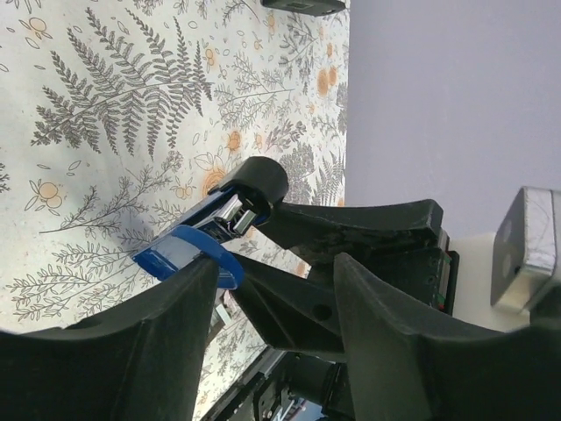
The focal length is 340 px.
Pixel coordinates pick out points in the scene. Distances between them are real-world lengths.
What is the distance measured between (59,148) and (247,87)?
20.3 cm

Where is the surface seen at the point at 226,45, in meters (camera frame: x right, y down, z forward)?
(-0.052, -0.159, 0.317)

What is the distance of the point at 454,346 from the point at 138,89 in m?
0.257

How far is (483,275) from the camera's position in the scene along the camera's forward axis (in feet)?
0.510

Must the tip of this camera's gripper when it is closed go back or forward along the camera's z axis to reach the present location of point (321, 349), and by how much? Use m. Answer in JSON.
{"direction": "forward", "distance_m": 0.031}

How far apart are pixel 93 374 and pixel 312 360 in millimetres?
503

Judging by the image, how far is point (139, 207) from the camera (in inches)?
10.13

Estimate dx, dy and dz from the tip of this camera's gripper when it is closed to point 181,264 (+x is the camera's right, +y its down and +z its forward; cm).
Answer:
(-4.1, 0.3, 0.2)

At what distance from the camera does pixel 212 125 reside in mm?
315

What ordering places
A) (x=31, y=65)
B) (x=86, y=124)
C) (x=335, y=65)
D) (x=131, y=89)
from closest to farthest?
(x=31, y=65), (x=86, y=124), (x=131, y=89), (x=335, y=65)

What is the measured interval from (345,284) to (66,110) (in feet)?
0.632

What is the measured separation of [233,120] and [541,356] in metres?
0.333

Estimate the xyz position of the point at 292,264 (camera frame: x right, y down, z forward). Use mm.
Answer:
(14, 72, 503)

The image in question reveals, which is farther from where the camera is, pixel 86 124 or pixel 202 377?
pixel 202 377

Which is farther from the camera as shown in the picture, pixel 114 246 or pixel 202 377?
pixel 202 377

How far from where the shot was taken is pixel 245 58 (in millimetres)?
345

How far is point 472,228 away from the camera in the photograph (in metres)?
0.638

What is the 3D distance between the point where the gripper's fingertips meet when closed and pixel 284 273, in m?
0.030

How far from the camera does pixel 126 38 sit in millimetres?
229

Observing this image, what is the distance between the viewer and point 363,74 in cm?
64.2

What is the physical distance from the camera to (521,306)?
0.420 feet

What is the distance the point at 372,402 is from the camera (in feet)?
0.287

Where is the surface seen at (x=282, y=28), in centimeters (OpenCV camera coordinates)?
(0.0, -21.9, 39.7)

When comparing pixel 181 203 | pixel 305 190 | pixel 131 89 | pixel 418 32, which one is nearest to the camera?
pixel 131 89

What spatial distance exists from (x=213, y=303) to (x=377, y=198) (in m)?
0.613

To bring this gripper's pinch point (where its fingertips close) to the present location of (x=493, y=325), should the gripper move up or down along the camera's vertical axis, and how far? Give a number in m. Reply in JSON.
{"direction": "down", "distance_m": 0.027}

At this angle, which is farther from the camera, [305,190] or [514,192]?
[514,192]
